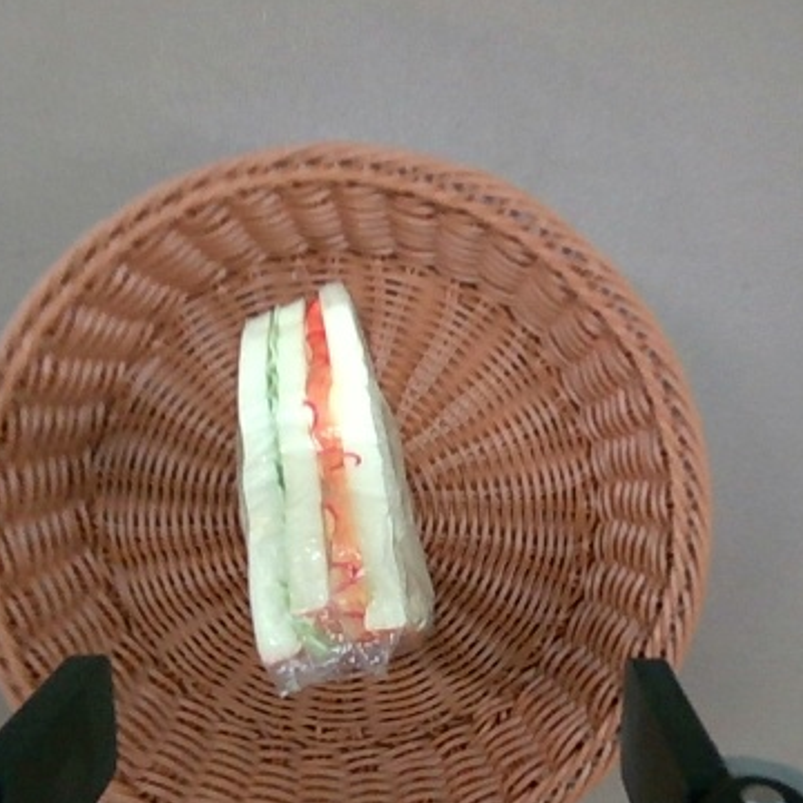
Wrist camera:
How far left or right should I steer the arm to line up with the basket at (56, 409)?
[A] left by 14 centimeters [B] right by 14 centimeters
A

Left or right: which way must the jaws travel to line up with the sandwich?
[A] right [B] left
B

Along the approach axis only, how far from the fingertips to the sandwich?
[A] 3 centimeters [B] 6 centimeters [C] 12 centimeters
C

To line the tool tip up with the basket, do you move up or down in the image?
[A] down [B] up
B

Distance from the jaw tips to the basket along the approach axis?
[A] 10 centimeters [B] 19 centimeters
B

